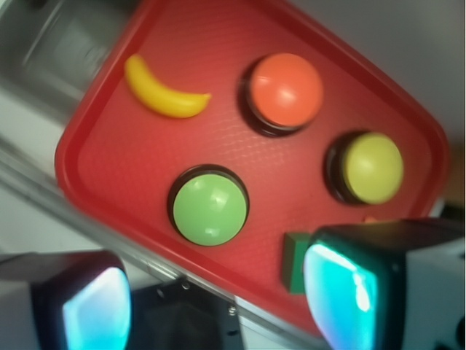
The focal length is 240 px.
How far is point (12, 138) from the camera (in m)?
0.218
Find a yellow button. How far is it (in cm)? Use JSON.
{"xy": [373, 160], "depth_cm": 22.1}
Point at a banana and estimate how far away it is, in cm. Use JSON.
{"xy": [170, 102], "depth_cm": 21.5}
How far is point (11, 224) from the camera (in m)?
0.222
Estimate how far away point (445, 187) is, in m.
0.260
